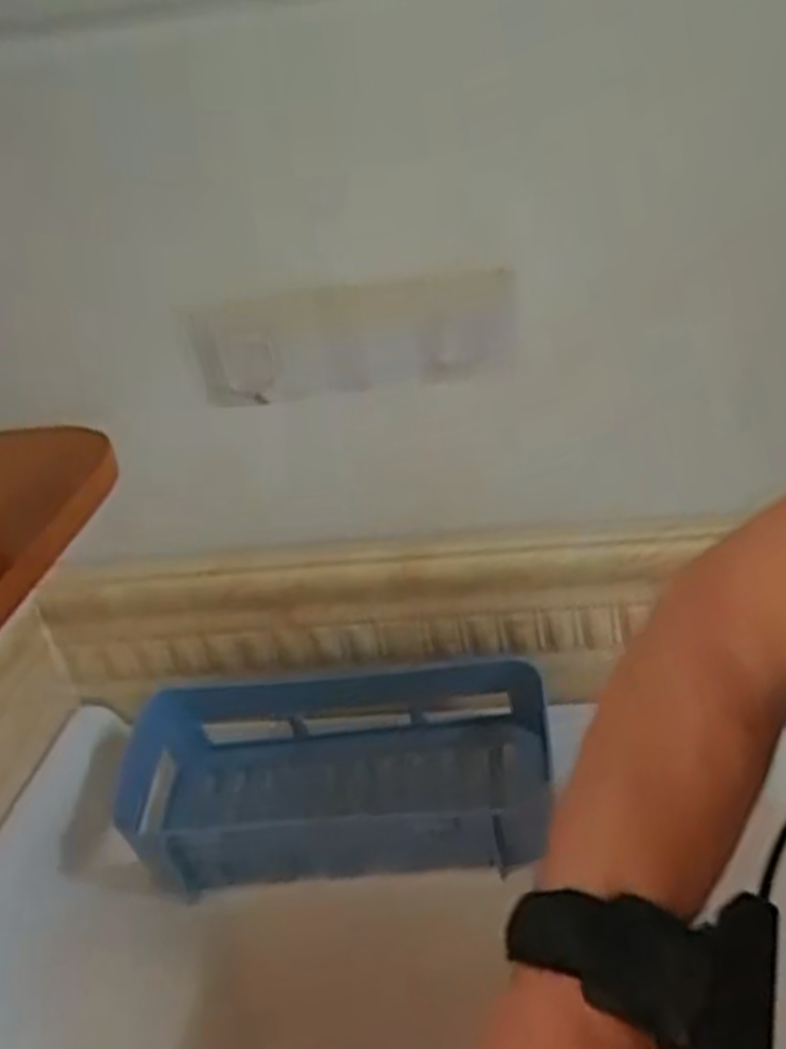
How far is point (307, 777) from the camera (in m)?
0.605
